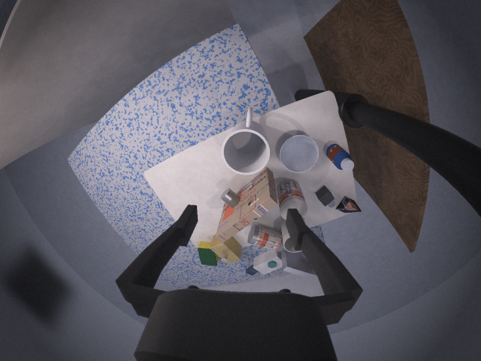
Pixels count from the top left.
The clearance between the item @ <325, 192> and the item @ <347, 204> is 5cm.
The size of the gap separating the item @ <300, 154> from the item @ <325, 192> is 9cm.
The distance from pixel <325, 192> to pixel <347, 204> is 9cm.
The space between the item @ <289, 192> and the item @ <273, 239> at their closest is 11cm.
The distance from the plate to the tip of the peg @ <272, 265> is 1cm.
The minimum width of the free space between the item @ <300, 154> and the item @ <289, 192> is 3cm.
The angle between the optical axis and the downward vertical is 28°.
